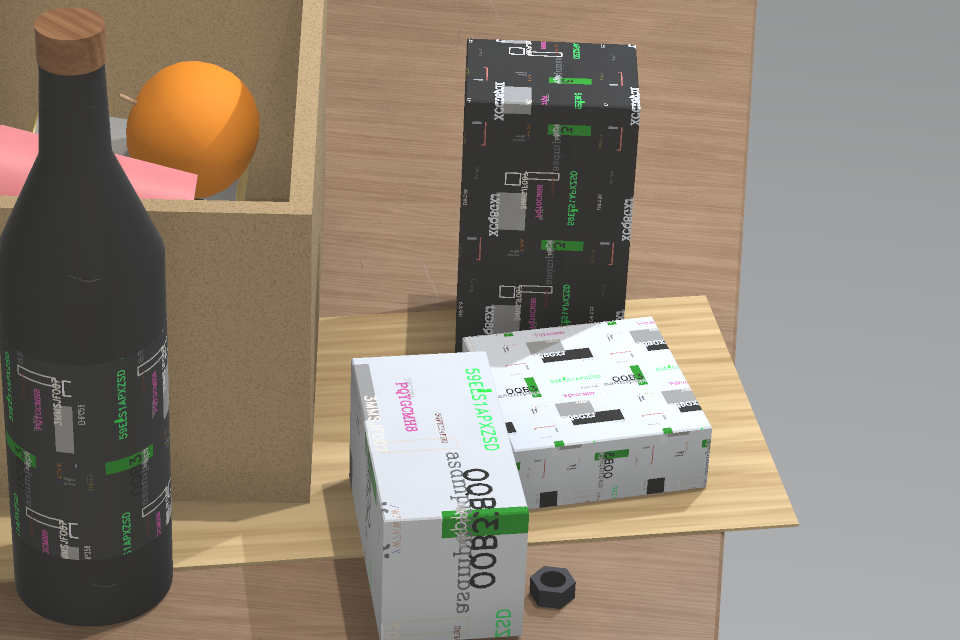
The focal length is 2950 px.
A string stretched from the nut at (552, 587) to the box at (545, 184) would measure 0.2 metres.
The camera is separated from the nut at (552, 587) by 1.4 metres.
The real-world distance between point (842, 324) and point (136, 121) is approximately 1.6 metres.
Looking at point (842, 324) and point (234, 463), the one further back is point (842, 324).
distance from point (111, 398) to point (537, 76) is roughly 0.3 metres
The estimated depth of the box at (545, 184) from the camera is 1.5 metres.
